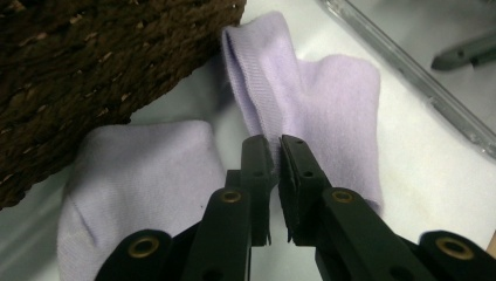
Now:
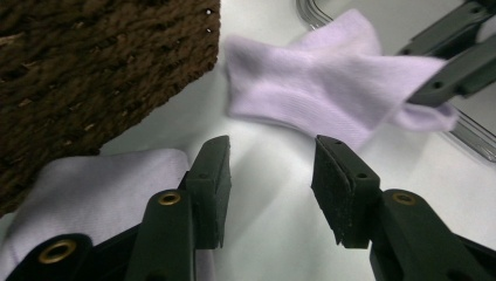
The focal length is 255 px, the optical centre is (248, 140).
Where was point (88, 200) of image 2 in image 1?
[131, 165]
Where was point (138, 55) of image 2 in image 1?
[174, 30]
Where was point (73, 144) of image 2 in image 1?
[110, 113]
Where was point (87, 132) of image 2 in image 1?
[123, 102]
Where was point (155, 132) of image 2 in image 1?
[179, 104]
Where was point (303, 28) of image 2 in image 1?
[317, 6]
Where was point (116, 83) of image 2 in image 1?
[153, 56]
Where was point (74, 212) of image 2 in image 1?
[120, 175]
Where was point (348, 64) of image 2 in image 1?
moved
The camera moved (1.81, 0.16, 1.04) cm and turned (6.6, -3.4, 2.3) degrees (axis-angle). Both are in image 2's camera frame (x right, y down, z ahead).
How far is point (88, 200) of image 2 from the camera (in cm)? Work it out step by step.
Same point in image 1: (131, 165)
Lens distortion: small
With the camera's turn undone = (131, 165) rotated by (-6.6, 3.4, -2.3) degrees = (149, 199)
Disparity in x = 149 − 88 = 61 px
Pixels from centre = 149 − 248 = -99 px
Depth = (focal length × move right − pixels from centre × move ahead) ÷ disparity = (255 × 1.81 − (-99) × 1.04) ÷ 61 = (461.55 − (-102.96)) ÷ 61 = 564.51 ÷ 61 = 9.3 cm
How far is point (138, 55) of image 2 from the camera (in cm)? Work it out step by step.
Same point in image 1: (174, 30)
Lens distortion: small
With the camera's turn undone = (174, 30) rotated by (-6.6, 3.4, -2.3) degrees = (189, 67)
Disparity in x = 189 − 138 = 51 px
Pixels from centre = 189 − 248 = -59 px
Depth = (focal length × move right − pixels from centre × move ahead) ÷ disparity = (255 × 1.81 − (-59) × 1.04) ÷ 51 = (461.55 − (-61.36)) ÷ 51 = 522.91 ÷ 51 = 10.3 cm
